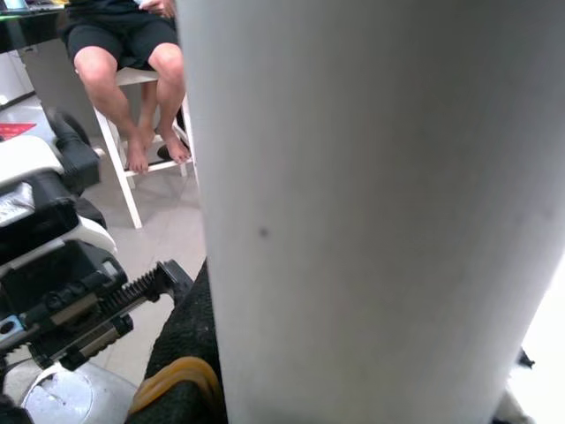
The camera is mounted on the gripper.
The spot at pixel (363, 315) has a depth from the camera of 5.3 cm.
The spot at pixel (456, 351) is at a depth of 5.6 cm.
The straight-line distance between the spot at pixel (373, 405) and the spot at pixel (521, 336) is 2.8 cm.
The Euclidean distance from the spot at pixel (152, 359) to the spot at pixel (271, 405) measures 2.3 cm.
